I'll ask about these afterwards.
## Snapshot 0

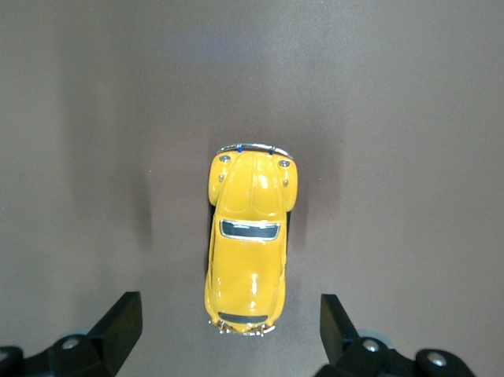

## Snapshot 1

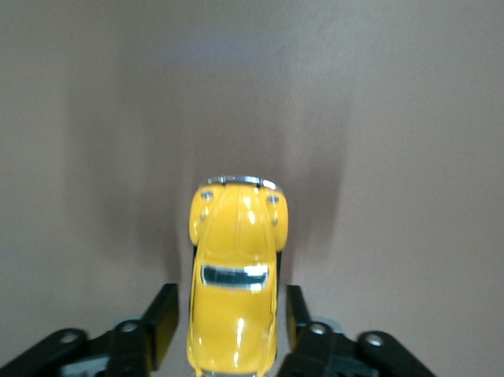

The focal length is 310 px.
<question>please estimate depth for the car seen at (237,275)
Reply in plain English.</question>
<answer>Approximately 5.1 inches.</answer>
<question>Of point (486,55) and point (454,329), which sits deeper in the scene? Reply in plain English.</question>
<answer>Point (454,329) is deeper.</answer>
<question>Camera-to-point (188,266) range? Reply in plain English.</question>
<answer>I'd estimate 6.3 inches.</answer>
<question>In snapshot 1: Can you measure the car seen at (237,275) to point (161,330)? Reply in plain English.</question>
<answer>Looks like 1.6 inches.</answer>
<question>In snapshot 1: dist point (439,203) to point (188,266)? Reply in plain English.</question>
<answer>5.4 inches or so.</answer>
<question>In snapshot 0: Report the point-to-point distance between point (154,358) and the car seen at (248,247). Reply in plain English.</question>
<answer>Straight line: 4.4 inches.</answer>
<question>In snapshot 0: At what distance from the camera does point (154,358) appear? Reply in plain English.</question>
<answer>About 7.8 inches from the camera.</answer>
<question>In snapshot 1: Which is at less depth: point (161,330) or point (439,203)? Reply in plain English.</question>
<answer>Going with point (161,330).</answer>
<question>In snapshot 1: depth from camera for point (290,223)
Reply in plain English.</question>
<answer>Roughly 6.2 inches from the viewpoint.</answer>
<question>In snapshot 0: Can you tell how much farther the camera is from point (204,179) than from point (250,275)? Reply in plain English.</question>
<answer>My estimate is 1.0 inches.</answer>
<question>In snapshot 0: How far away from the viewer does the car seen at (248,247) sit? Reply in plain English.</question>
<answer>6.0 inches or so.</answer>
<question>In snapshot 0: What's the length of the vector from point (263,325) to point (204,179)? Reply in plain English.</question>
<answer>roughly 3.5 inches</answer>
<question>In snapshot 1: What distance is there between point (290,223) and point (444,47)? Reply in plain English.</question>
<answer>Looks like 4.5 inches.</answer>
